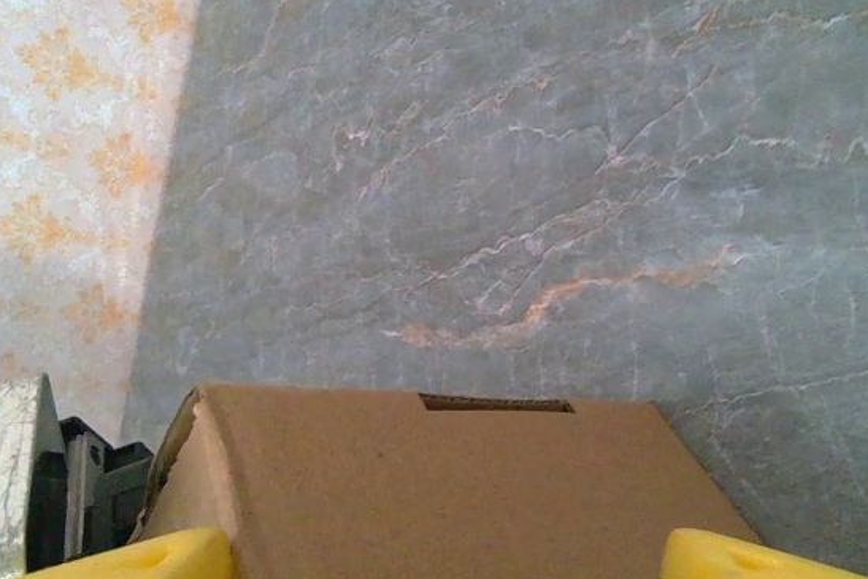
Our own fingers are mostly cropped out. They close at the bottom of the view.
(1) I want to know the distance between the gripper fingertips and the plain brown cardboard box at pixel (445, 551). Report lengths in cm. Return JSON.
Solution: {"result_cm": 1.8}
